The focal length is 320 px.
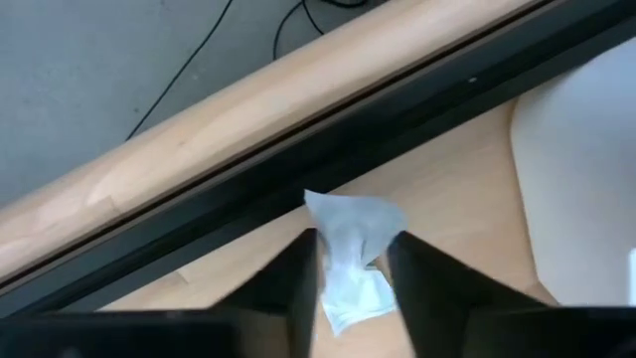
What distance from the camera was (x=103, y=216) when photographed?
11.0 centimetres

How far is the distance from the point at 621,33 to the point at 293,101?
4.07 inches

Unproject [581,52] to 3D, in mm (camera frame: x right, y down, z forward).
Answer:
(81, -40, 99)

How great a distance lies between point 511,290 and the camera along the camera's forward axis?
63mm

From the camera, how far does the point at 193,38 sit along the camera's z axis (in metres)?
0.781

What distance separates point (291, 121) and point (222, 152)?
0.025 metres

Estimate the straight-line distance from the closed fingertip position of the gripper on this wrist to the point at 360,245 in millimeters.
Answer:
5

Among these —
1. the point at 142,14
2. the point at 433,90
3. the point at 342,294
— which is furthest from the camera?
the point at 142,14

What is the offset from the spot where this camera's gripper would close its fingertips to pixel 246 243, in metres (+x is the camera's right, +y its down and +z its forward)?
(-0.039, 0.005, 0.016)

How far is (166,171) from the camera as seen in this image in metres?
0.108

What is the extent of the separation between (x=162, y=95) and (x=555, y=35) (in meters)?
0.889

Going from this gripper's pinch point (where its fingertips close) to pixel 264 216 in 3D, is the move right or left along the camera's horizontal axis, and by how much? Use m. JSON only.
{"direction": "left", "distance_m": 0.028}

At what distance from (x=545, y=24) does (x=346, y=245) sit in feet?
0.301

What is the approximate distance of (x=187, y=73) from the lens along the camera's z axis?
31.95 inches

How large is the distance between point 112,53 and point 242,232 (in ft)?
2.893

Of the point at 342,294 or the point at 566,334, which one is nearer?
the point at 566,334

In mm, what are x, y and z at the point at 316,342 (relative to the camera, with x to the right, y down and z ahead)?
(-2, 78, 155)

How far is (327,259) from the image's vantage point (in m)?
0.113

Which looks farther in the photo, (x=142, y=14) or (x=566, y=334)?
(x=142, y=14)

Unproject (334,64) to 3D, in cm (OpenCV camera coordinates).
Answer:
(0.4, -3.9, 10.5)

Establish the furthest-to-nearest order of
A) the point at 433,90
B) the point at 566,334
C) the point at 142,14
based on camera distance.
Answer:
the point at 142,14 > the point at 433,90 > the point at 566,334

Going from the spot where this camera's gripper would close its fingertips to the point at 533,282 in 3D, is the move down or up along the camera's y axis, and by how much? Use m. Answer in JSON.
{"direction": "down", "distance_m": 0.032}

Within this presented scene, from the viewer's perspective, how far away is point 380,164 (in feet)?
0.333

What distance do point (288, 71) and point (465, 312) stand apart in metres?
0.087

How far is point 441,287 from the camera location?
0.067 metres

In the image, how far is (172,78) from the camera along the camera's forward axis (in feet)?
2.658

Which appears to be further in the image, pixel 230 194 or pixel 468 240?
pixel 468 240
